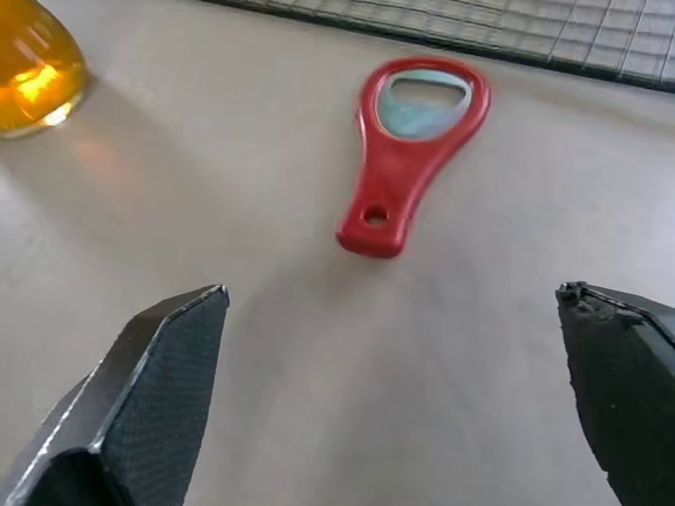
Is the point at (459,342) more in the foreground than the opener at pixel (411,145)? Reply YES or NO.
YES.
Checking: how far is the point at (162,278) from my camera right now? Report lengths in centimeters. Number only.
14.2
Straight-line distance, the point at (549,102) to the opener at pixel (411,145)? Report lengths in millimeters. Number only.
53
